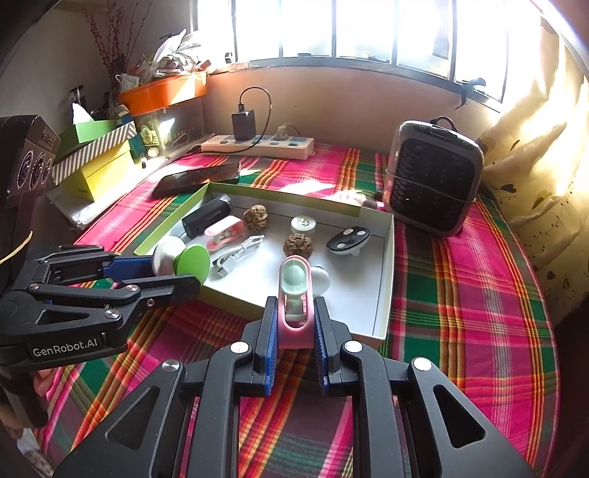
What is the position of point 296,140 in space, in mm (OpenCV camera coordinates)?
(7, -220, 435)

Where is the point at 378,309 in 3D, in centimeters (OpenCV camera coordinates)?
(7.4, 5.4, 18.1)

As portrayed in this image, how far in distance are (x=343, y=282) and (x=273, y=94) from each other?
0.517m

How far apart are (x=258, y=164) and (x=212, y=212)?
196 millimetres

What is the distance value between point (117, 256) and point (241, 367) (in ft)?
0.410

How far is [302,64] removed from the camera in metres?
0.413

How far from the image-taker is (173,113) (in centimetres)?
46.5

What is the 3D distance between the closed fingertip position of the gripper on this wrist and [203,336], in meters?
0.095

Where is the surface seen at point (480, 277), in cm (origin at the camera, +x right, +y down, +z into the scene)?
(22.8, 3.7, 20.3)

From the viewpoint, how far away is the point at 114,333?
66mm

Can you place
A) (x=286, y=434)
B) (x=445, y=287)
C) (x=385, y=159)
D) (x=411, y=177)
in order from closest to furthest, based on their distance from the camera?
(x=286, y=434) < (x=445, y=287) < (x=411, y=177) < (x=385, y=159)

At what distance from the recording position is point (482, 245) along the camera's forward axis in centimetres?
24.3

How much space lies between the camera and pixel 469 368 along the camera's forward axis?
0.432 ft

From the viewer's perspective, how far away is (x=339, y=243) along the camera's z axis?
8.87 inches

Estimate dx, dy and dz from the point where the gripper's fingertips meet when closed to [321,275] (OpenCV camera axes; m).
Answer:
(0.023, -0.012, 0.057)

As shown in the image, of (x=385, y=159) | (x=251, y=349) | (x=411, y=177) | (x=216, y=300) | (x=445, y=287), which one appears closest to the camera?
(x=251, y=349)

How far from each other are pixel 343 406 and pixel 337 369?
9.3 cm

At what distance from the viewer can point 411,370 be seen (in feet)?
0.204

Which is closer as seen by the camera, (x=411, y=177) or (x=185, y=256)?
(x=185, y=256)

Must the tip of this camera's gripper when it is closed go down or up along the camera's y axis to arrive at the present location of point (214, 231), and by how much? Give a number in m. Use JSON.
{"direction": "up", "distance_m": 0.052}

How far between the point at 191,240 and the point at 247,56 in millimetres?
547

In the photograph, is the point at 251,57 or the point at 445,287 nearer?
the point at 445,287

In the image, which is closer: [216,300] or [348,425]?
[348,425]

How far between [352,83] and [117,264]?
21.10 inches

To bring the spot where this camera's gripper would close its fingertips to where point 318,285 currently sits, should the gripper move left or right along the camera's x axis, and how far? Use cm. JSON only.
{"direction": "right", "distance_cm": 2.1}

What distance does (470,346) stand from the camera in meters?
0.147

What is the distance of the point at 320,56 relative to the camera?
1.285 ft
